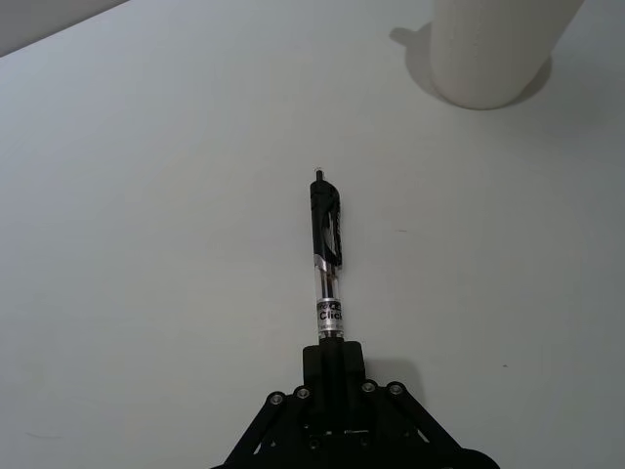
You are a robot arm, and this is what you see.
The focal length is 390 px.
Along the optical axis, the spot at (566,119) lies beyond the black click pen located at (324,245) by 4.0 centimeters.
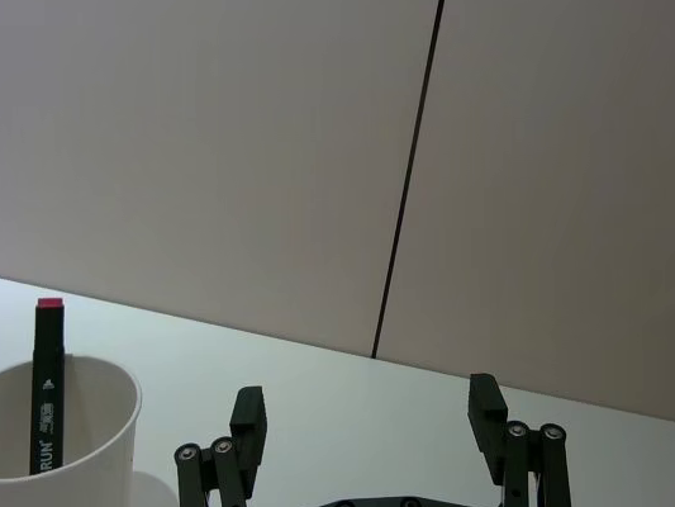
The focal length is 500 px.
Along the optical axis, the spot at (86,266) lies beyond the red-capped black marker located at (46,382) by 25.8 centimeters.
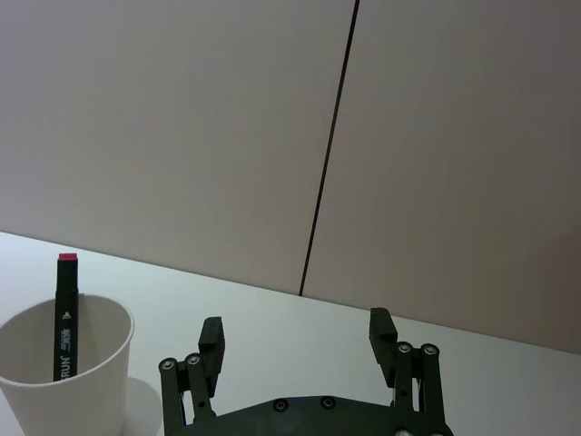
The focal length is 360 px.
Along the optical axis, the spot at (456,30) lies beyond the spot at (109,301) by 5.2 centimeters.
